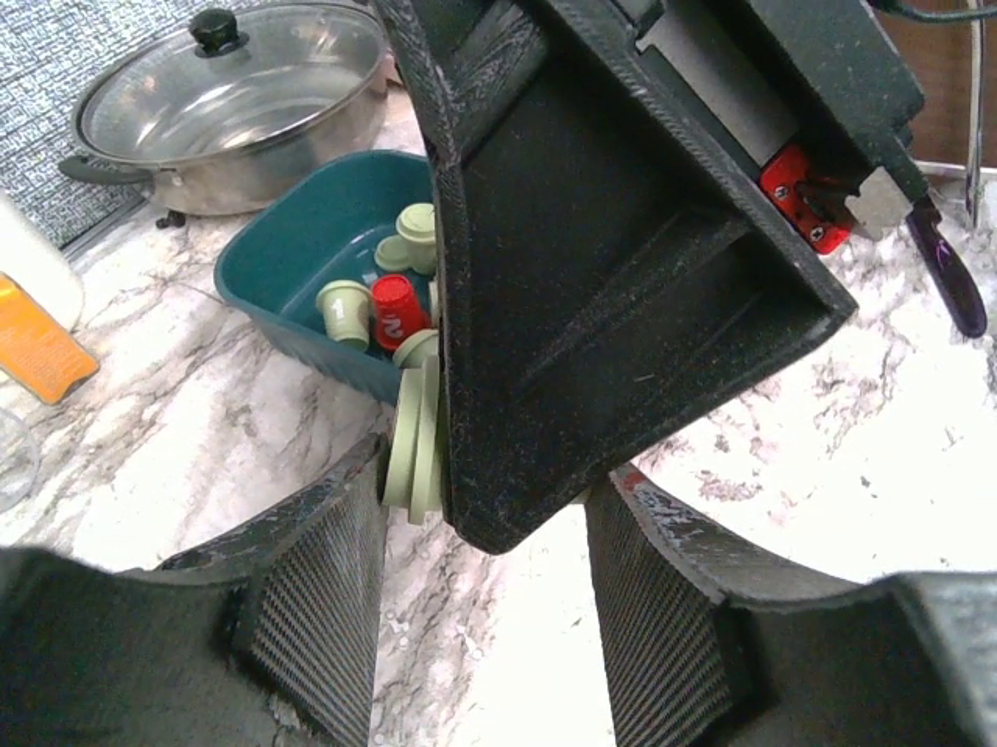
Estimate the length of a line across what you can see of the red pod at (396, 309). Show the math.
Real span ≈ 2.6 cm
Edge pixels: (377, 318), (418, 301)
Apparent span = √((418 − 377)² + (318 − 301)²) = 44 px
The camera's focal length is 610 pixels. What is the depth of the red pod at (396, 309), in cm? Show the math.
Depth = focal length × real span / apparent span = 610 × 2.6 / 44 = 36.0 cm
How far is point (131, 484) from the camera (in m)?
0.362
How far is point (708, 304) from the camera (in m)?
0.102
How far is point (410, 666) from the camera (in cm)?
27.8
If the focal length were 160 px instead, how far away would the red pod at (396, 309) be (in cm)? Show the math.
Depth = focal length × real span / apparent span = 160 × 2.6 / 44 = 9.5 cm
